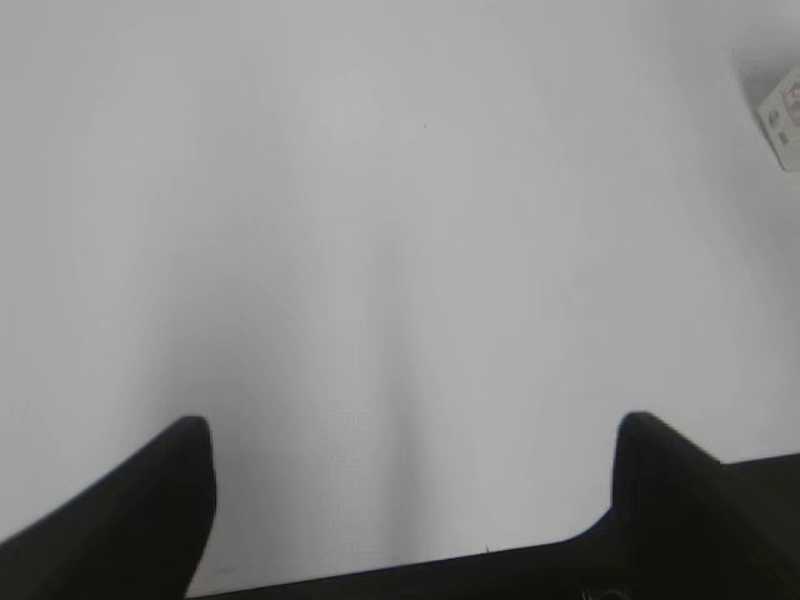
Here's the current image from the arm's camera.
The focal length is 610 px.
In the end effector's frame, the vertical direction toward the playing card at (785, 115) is up.
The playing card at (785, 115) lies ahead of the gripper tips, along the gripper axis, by 295 millimeters.
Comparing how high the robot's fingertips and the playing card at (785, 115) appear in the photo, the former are lower.
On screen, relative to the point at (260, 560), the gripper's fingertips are higher.
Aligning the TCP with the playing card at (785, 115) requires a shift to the right.
